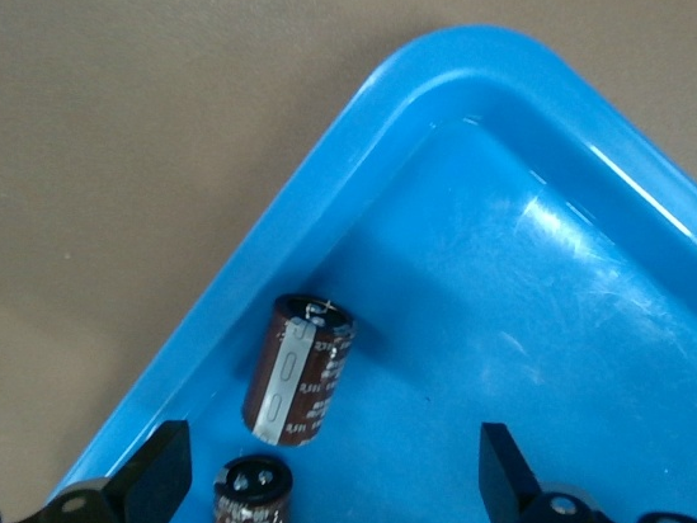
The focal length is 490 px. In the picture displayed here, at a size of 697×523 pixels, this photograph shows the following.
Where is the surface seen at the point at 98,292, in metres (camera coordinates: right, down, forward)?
(-0.099, 0.012, 0.197)

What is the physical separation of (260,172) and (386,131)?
2.25 inches

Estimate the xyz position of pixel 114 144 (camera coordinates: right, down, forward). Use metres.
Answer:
(-0.085, -0.043, 0.181)

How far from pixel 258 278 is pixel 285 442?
0.194ft

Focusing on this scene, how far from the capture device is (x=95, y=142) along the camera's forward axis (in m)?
0.18

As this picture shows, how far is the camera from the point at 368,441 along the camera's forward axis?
0.20 metres

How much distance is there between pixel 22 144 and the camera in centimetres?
18.6

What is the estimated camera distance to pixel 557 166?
0.502ft

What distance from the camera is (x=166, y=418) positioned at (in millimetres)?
178

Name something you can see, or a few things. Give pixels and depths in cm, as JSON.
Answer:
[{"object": "blue tray", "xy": [616, 272], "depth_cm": 16.9}]

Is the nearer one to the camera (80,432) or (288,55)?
(288,55)

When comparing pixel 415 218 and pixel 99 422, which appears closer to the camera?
pixel 415 218

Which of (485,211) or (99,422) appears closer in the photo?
(485,211)

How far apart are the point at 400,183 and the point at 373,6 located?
0.189 feet

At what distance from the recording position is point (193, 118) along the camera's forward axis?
0.576 feet

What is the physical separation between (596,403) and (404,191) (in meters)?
0.11

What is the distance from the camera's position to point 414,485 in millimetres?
200

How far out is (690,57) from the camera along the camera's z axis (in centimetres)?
15.2
